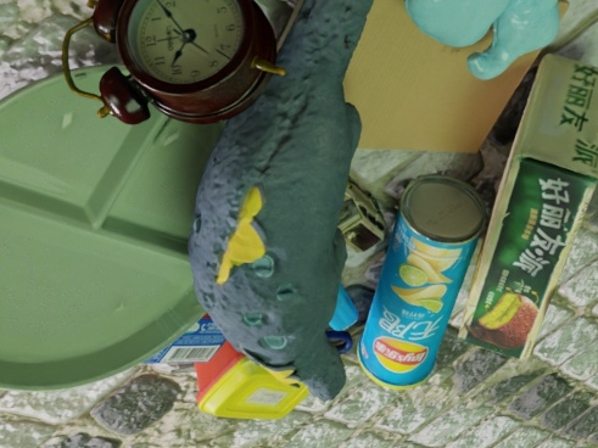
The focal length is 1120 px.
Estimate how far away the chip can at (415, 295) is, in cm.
93.2
